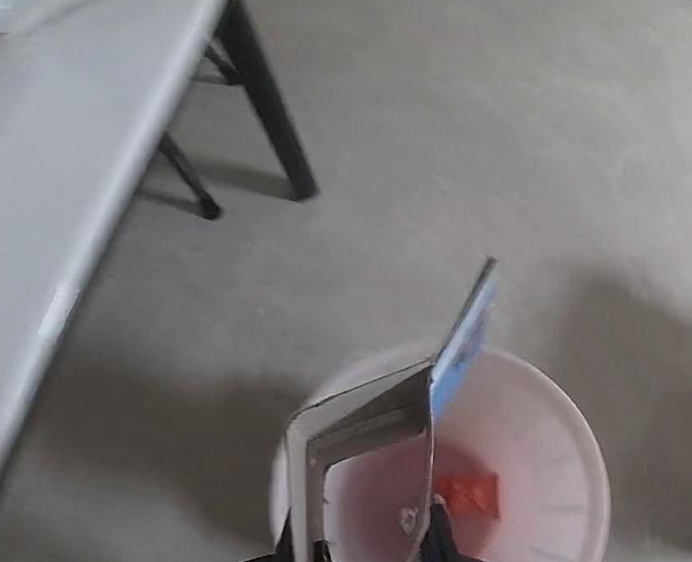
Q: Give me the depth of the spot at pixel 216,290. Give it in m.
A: It's about 1.034 m away.
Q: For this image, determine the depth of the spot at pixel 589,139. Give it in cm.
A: About 111.1 cm.
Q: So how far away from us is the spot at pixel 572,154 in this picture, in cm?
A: 109.5 cm.
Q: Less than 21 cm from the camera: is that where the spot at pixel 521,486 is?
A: no
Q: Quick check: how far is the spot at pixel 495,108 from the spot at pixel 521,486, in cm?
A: It comes to 93.3 cm.
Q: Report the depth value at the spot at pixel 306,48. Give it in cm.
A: Roughly 131.6 cm.
